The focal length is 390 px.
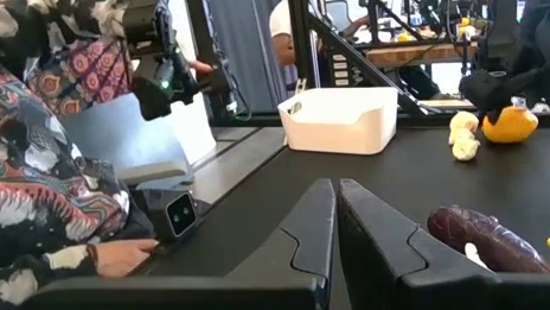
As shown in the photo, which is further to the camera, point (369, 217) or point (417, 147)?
point (417, 147)

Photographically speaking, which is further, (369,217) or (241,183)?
(241,183)

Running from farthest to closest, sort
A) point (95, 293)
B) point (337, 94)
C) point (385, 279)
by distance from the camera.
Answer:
point (337, 94)
point (385, 279)
point (95, 293)

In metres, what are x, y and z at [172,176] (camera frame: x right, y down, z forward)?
(-0.161, 0.033, 0.628)

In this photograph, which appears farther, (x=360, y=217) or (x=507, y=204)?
(x=507, y=204)

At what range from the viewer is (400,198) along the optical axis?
471 millimetres

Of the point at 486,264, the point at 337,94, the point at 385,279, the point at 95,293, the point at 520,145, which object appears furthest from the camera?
the point at 337,94

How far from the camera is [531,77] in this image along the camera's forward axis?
1.461ft

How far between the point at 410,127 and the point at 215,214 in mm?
401

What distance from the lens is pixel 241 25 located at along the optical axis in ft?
8.79

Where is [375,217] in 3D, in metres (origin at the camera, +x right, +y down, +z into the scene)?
(0.021, 0.013, 0.080)

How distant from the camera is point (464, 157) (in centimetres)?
53.2

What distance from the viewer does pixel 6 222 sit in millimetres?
423

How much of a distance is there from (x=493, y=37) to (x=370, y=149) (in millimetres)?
262

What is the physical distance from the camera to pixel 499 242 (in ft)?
0.97

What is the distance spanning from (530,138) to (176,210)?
52.7 cm

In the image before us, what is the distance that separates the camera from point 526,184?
1.449 ft

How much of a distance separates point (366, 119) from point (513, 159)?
0.21 metres

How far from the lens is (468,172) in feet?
1.63

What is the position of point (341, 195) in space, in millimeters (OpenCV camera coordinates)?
(17, 10, 96)

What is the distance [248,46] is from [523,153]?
2.40m

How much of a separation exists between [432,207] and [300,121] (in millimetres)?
286

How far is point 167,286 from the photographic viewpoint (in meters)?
0.04
